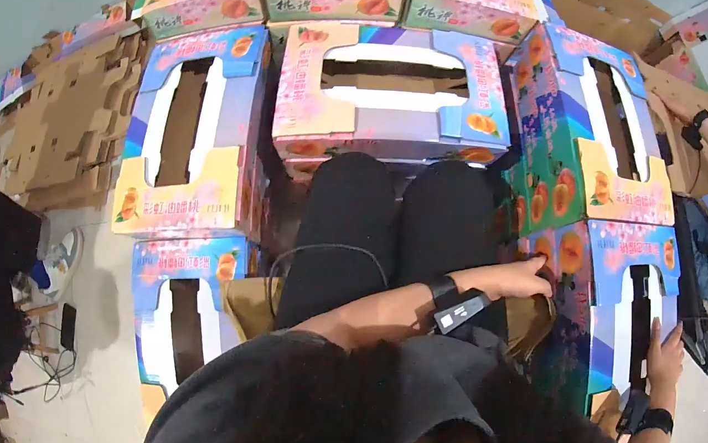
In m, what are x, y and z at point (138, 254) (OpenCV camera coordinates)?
(-0.418, 0.048, 0.554)

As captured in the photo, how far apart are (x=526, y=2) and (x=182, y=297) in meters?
0.854

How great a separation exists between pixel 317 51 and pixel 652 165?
63.9 cm

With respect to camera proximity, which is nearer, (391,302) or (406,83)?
(391,302)

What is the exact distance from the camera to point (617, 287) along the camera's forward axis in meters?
0.391

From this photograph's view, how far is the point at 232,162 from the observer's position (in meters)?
0.506

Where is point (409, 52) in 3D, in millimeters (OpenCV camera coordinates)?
(90, -311, 559)

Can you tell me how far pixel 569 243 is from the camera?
1.502 ft

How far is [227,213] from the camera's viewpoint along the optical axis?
0.488 m

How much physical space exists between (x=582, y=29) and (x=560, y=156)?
99.8 centimetres

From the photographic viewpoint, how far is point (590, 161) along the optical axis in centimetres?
42.6

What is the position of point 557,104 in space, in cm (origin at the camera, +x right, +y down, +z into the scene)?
(33.7, -21.2, 48.1)

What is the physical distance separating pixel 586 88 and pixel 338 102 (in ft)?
1.424

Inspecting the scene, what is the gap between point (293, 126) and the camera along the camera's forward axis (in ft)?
1.714

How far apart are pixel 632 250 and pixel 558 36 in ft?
1.342

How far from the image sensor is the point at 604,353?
37.6 centimetres

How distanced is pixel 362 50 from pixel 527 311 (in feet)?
1.744

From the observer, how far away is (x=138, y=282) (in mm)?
540

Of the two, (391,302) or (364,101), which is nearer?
(391,302)

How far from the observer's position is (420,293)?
0.425 metres
